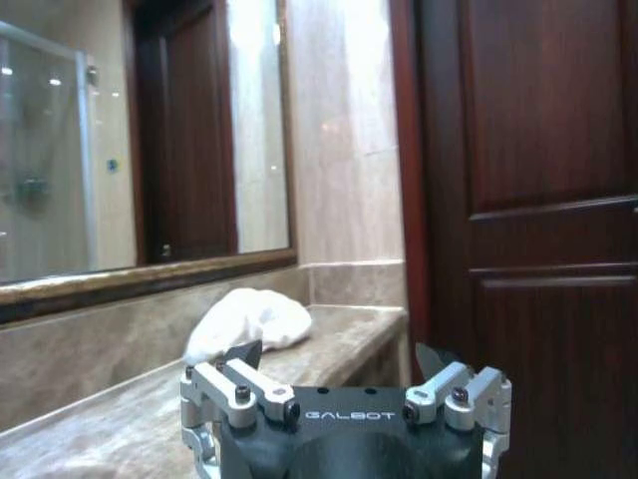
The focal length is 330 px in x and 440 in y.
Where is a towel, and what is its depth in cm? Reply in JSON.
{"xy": [250, 321], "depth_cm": 76.3}
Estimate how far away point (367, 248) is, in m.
1.18
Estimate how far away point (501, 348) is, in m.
1.07
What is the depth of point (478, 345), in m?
1.11
